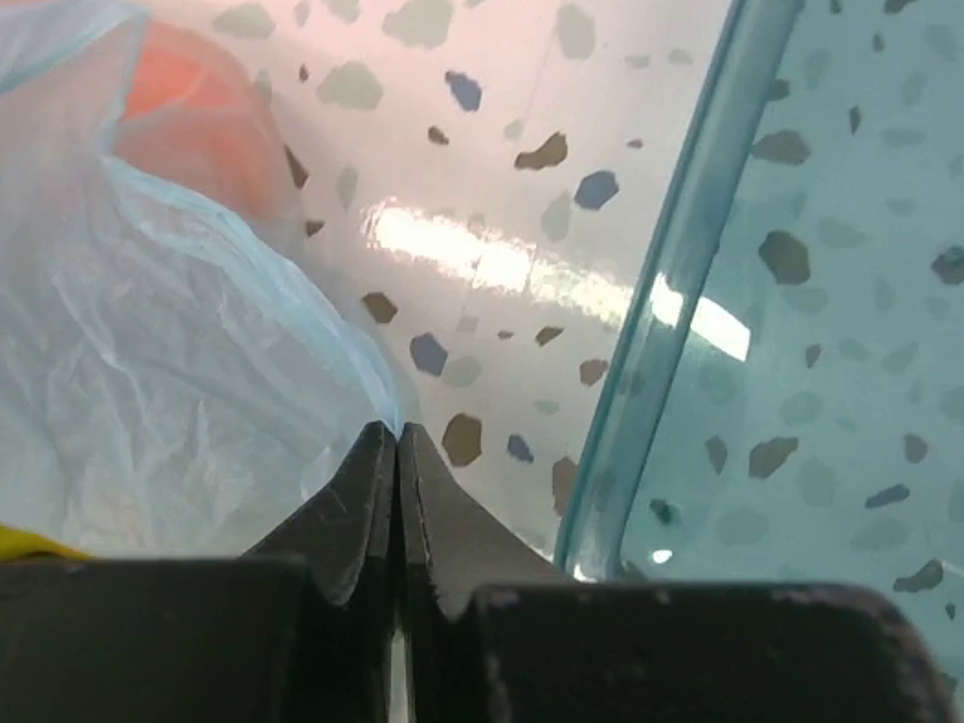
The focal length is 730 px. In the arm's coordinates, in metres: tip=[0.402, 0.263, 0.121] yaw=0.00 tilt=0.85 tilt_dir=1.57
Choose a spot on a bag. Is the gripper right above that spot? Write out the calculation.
Bag: at (48, 333)
Spot straight below the gripper: (399, 397)
Gap right in the picture: about -0.116 m
Gap up in the picture: about 0.023 m
Picture right, in the arm's axes = (cos(yaw), sin(yaw)) = (cos(0.00), sin(0.00)) = (1.000, 0.000)
Picture up, in the arm's axes = (-sin(yaw), cos(yaw)) = (0.000, 1.000)
Move = gap right * picture right + gap up * picture up = -0.116 * (1.000, 0.000) + 0.023 * (0.000, 1.000) = (-0.116, 0.023) m
Goal = tip + move = (0.402, 0.263) + (-0.116, 0.023) = (0.286, 0.286) m
Distance to move = sqrt((-0.116)^2 + 0.023^2) = 0.118 m
Lined up (within 0.02 m)? 0.118 >= 0.02, so no
